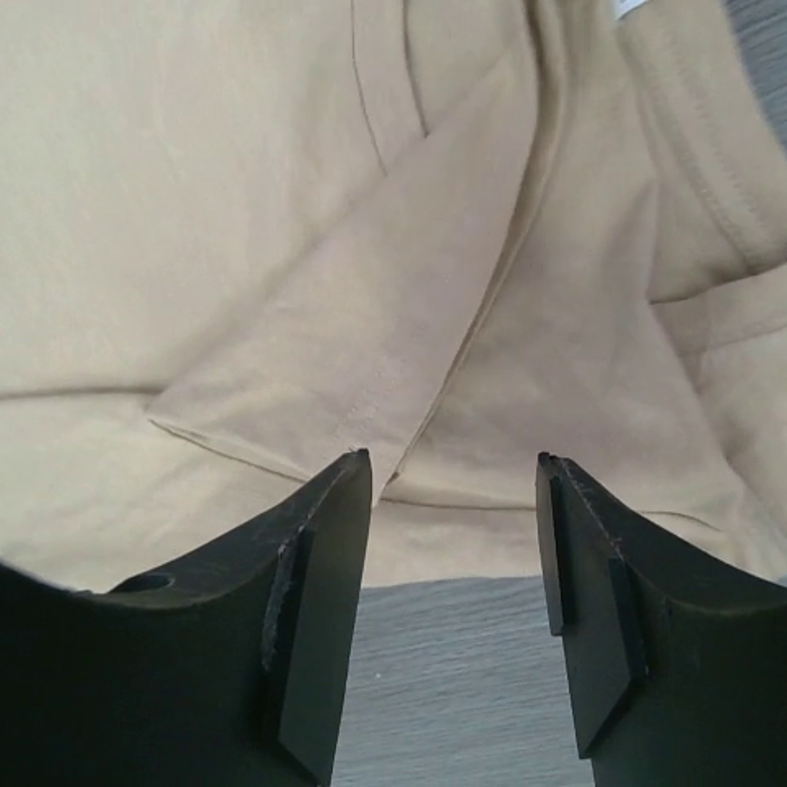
Q: distance from fingertips to the tan shirt near column 458, row 238?
A: 84 mm
